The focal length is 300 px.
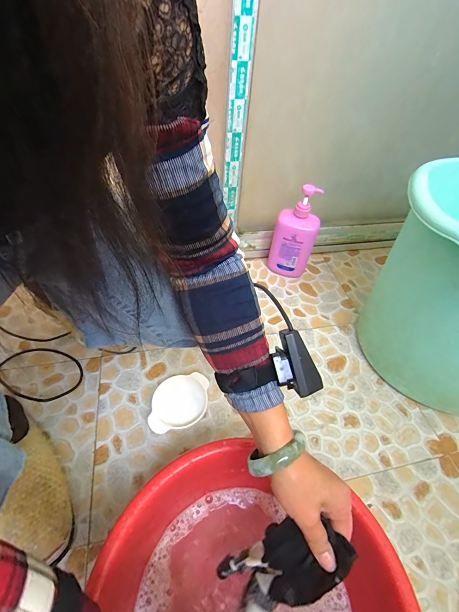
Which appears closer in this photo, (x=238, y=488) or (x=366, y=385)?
(x=238, y=488)

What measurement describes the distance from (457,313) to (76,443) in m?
0.624

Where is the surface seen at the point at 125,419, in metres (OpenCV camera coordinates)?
(-0.184, 0.200, 0.549)

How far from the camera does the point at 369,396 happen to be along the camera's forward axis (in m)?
0.622

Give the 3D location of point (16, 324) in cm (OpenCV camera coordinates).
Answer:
(-44.7, 3.6, 63.9)

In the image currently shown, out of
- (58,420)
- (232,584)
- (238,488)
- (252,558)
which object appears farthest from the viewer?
(58,420)

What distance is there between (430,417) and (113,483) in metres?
0.587

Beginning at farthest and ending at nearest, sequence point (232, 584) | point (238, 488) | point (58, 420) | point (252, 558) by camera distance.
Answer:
point (58, 420) > point (238, 488) > point (232, 584) > point (252, 558)

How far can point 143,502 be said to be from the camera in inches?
14.59

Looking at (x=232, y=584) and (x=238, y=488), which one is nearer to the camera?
(x=232, y=584)

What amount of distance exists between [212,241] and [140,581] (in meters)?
0.437

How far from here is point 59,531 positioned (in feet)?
1.356

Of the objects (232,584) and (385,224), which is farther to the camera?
(385,224)

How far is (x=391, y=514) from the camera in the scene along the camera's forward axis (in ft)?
1.631

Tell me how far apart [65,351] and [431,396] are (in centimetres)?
71.6

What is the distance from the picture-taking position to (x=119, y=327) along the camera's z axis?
1.438 ft

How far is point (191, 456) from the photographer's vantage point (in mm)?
401

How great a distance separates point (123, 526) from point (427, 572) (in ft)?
1.419

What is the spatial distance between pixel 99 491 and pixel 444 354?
22.91 inches

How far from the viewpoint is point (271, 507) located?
0.463 meters

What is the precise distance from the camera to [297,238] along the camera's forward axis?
0.729 m

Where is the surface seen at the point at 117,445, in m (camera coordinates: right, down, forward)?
(-0.188, 0.232, 0.522)

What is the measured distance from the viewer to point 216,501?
1.526ft
